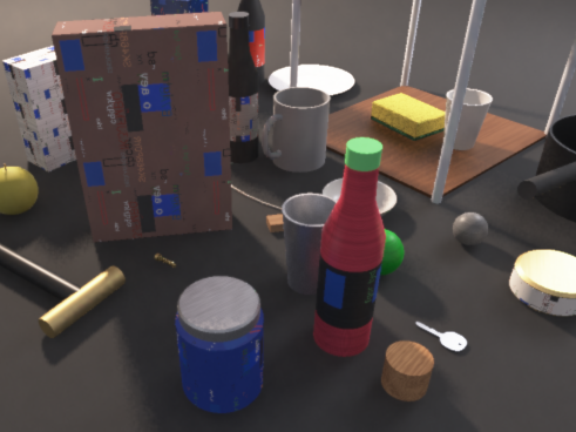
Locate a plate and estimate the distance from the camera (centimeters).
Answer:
[314, 79], 126.2 centimeters

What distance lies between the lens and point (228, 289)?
0.522 metres

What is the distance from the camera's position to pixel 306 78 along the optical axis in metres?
1.268

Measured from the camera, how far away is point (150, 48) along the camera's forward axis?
63.3cm

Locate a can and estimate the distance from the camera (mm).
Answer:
(553,283), 668 mm

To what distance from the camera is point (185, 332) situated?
0.496 meters

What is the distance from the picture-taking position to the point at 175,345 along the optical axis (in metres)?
0.609

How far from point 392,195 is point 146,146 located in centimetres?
35.6

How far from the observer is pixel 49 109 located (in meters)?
0.872

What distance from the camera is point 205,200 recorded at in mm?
758

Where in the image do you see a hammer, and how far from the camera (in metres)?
(35, 275), 0.661 metres

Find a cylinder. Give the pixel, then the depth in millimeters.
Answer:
(407, 370), 550 millimeters

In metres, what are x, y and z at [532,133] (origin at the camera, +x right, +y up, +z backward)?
(0.420, 0.143, -1.054)

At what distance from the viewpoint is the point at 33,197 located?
0.794 meters

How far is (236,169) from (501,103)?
1.867ft

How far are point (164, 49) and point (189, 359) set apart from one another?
346 mm

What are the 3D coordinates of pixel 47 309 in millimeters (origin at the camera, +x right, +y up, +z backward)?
(-283, -110, -646)

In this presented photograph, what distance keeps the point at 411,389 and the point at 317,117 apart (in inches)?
18.19
